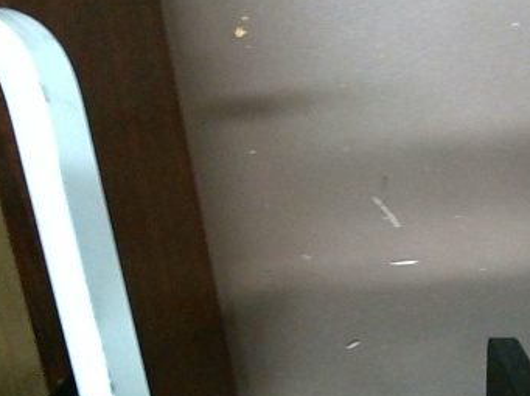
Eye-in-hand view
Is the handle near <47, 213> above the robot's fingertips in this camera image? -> Yes
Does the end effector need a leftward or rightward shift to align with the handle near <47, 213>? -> Left!
